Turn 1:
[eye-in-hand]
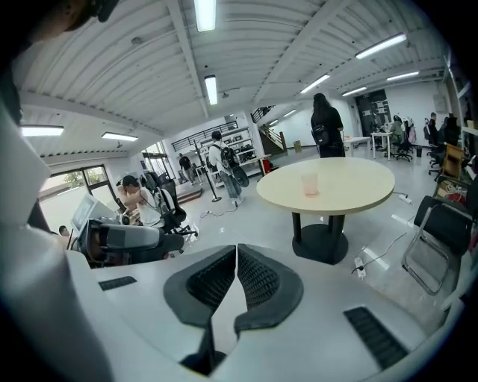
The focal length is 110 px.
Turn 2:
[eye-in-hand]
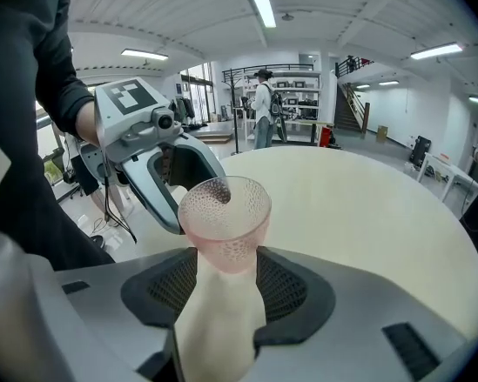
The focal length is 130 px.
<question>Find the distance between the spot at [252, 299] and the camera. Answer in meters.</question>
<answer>Roughly 0.15 m.</answer>
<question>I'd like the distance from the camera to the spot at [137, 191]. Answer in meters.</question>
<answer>Roughly 0.11 m.</answer>
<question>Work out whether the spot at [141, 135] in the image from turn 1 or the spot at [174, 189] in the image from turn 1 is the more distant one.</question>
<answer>The spot at [141, 135] in the image from turn 1.</answer>
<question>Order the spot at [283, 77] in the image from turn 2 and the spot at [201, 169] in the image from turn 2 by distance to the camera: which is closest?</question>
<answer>The spot at [201, 169] in the image from turn 2.</answer>
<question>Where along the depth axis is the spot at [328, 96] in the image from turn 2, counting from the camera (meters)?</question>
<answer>Roughly 2.75 m.</answer>
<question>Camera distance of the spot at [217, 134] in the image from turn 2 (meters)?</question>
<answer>Roughly 3.73 m.</answer>
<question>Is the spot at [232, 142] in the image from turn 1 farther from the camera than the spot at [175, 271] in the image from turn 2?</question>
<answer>Yes.</answer>
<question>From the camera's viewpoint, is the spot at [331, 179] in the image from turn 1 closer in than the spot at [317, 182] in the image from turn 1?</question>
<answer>No.</answer>
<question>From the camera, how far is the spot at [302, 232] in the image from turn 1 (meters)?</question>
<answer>Roughly 1.17 m.</answer>
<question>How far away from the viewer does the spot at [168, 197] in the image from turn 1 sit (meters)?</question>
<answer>Roughly 1.57 m.</answer>
